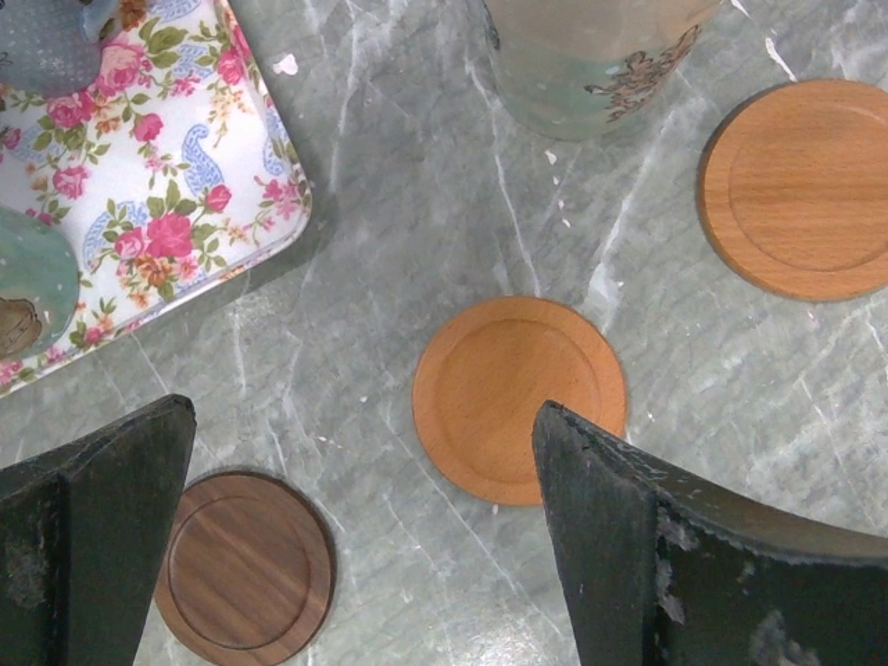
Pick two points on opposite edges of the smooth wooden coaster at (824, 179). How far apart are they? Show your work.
True size ≈ 8.9 cm
Edges: (824, 81), (824, 299)
Apparent size = 299 − 81 = 218 px
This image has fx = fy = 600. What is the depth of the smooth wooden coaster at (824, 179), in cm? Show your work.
Distance from the camera = focal length × true size / apparent size = 600 × 8.9 / 218 = 24.5 cm
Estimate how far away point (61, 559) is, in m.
0.090
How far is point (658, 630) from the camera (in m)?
0.080
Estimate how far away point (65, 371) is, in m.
0.305
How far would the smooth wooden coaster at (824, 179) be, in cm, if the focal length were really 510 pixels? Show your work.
Distance from the camera = focal length × true size / apparent size = 510 × 8.9 / 218 = 20.8 cm
